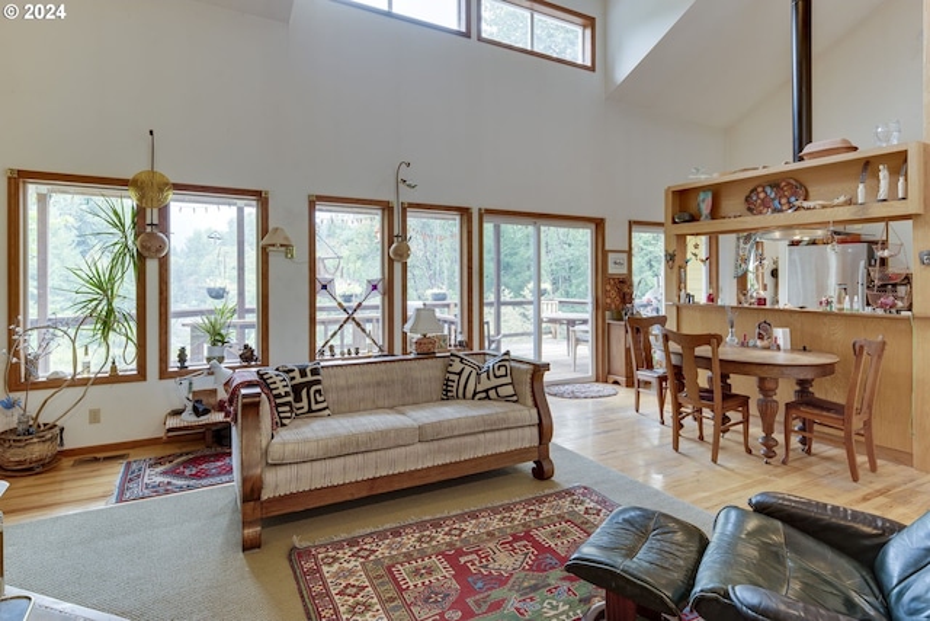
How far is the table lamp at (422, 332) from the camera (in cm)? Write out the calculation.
Edges: (423, 306), (423, 354)
Actual span ~ 37.8 cm
Span in pixels = 354 - 306 = 48 px
Focal length ~ 520 px
Depth = focal length * actual span / span in pixels = 520 * 37.8 / 48 = 409.5 cm
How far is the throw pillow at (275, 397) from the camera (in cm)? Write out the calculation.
Edges: (267, 368), (286, 425)
Actual span ~ 36.4 cm
Span in pixels = sqrt((286 - 267)**2 + (425 - 368)**2) = 60 px
Depth = focal length * actual span / span in pixels = 520 * 36.4 / 60 = 315.5 cm
